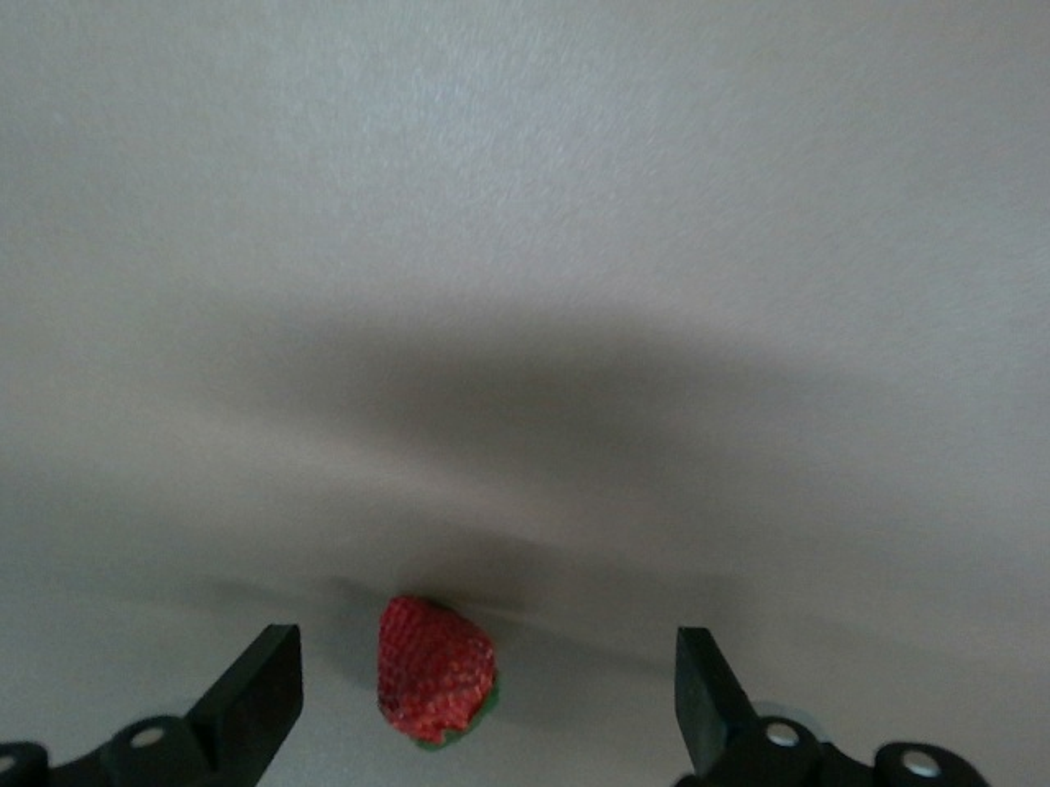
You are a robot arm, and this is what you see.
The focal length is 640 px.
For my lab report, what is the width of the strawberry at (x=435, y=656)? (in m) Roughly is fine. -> 0.03 m
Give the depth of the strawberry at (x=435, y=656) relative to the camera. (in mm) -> 167 mm
